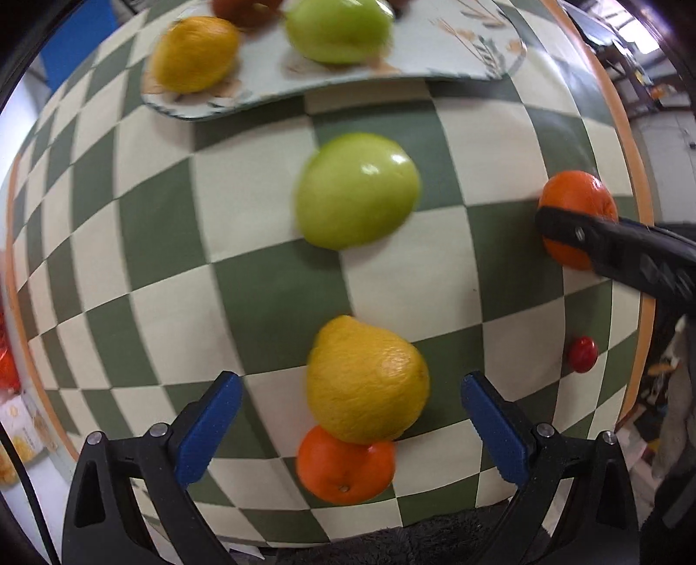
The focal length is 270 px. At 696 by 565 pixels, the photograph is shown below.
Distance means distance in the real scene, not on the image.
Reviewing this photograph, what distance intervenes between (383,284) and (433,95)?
0.125 meters

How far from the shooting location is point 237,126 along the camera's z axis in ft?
0.423

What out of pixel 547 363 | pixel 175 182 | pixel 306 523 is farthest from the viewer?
pixel 306 523

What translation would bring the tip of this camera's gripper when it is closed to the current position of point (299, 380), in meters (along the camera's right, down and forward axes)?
(-0.030, 0.016, 0.024)

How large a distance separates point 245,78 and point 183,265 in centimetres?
12.5

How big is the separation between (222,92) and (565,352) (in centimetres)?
30.2

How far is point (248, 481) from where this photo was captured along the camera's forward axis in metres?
0.171

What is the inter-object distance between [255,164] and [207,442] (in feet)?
0.459

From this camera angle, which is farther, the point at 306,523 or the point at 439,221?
the point at 306,523

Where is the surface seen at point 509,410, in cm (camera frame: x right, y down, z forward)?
(5.2, 3.8, 7.1)

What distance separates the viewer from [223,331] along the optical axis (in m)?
0.149

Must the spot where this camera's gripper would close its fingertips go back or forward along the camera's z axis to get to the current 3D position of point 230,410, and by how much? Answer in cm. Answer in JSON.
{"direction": "back", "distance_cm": 3.8}

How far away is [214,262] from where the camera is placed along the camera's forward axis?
5.61 inches

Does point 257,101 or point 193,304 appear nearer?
point 257,101

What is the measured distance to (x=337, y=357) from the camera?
0.354 feet

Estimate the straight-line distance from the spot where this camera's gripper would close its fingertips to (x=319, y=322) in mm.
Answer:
32

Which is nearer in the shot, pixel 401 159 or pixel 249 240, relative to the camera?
pixel 401 159

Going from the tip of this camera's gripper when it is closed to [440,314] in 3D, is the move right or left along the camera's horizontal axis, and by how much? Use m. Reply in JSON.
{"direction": "right", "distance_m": 0.053}

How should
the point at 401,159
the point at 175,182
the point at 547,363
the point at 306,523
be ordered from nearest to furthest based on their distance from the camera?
the point at 401,159 < the point at 175,182 < the point at 547,363 < the point at 306,523

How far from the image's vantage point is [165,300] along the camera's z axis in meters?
0.146

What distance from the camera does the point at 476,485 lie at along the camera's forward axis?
0.176 metres

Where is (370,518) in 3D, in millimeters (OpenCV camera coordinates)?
(19, 203, 179)

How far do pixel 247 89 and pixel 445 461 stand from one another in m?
0.290

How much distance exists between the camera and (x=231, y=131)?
129 millimetres

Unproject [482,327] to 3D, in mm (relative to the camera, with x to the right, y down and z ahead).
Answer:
(82, 20, 150)

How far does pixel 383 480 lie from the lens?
0.127 m

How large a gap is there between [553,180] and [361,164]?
114 millimetres
